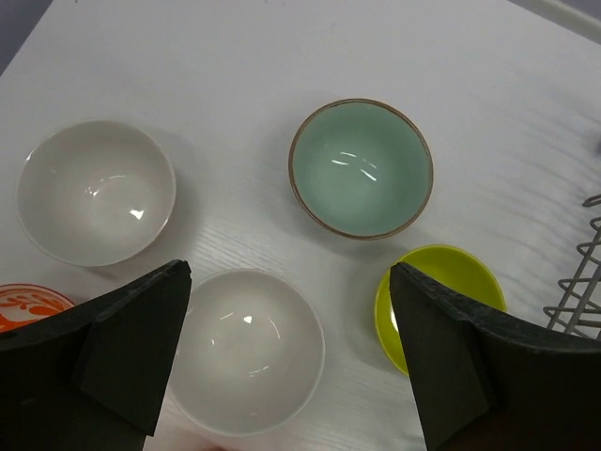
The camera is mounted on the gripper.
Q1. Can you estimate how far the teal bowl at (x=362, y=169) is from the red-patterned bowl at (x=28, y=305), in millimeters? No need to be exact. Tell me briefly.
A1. Just about 296 mm.

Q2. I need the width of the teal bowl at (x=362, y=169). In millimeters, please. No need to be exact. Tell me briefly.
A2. Probably around 122 mm.

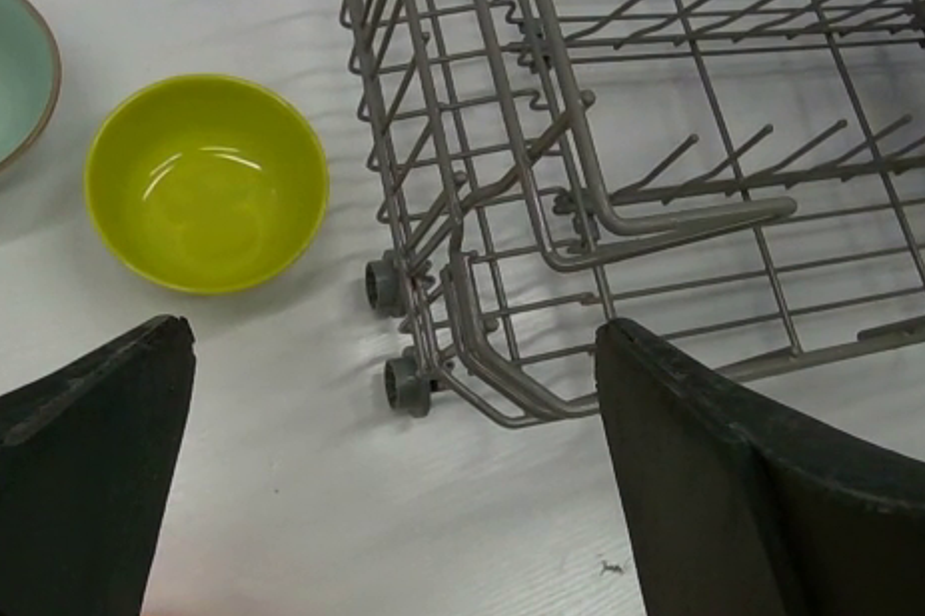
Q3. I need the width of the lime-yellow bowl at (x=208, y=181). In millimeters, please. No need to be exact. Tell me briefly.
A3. Probably around 113 mm.

